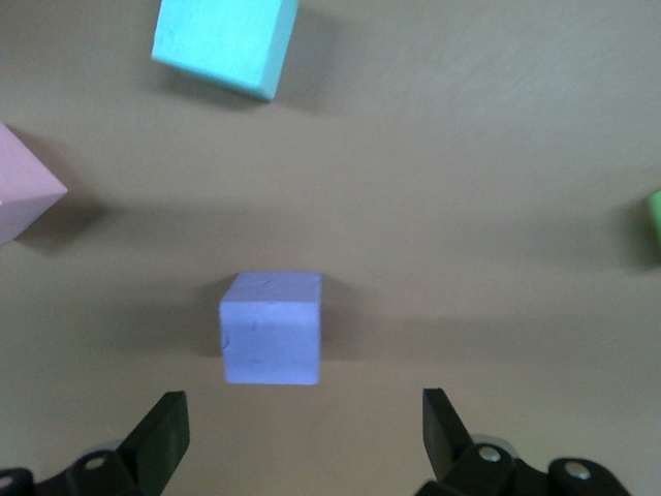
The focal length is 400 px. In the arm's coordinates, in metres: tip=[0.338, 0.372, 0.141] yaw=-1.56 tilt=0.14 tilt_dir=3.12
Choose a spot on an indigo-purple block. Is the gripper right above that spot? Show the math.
Indigo-purple block: pixel (270, 309)
Where the gripper would land: (313, 320)
Offset right in the picture ≈ -0.025 m
Offset up in the picture ≈ 0.006 m
Picture right, in the arm's axes = (cos(yaw), sin(yaw)) = (cos(-1.56), sin(-1.56)) = (0.011, -1.000)
Picture up, in the arm's axes = (-sin(yaw), cos(yaw)) = (1.000, 0.011)
Move = offset right × picture right + offset up × picture up = -0.025 × (0.011, -1.000) + 0.006 × (1.000, 0.011) = (0.006, 0.025) m
Target = tip + move = (0.338, 0.372) + (0.006, 0.025) = (0.344, 0.397) m
Length of the move = √(0.006² + 0.025²) = 0.026 m
Lined up (within 0.02 m)? 0.026 ≥ 0.02, so no
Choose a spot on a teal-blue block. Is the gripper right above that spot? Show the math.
Teal-blue block: pixel (228, 41)
Where the gripper would land: (313, 320)
Offset right in the picture ≈ -0.039 m
Offset up in the picture ≈ 0.149 m
Picture right, in the arm's axes = (cos(yaw), sin(yaw)) = (cos(-1.56), sin(-1.56)) = (0.011, -1.000)
Picture up, in the arm's axes = (-sin(yaw), cos(yaw)) = (1.000, 0.011)
Move = offset right × picture right + offset up × picture up = -0.039 × (0.011, -1.000) + 0.149 × (1.000, 0.011) = (0.149, 0.041) m
Target = tip + move = (0.338, 0.372) + (0.149, 0.041) = (0.487, 0.413) m
Length of the move = √(0.149² + 0.041²) = 0.155 m
Lined up (within 0.02 m)? 0.155 ≥ 0.02, so no
